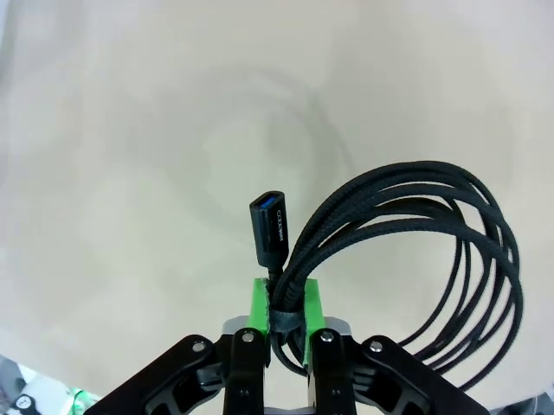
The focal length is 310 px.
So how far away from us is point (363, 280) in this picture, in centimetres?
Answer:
From the viewpoint of this photo, point (363, 280) is 27.4 cm away.
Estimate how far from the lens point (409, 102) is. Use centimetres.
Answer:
The estimated depth of point (409, 102) from the camera is 23.2 cm.
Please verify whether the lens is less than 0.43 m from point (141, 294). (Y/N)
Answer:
Y
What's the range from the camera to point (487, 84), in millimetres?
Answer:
The distance between the lens and point (487, 84) is 221 mm.
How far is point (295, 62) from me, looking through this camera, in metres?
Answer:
In this image, the depth of point (295, 62) is roughly 0.229 m.
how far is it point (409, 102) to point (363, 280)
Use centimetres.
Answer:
The direct distance between point (409, 102) and point (363, 280) works out to 16.1 cm.
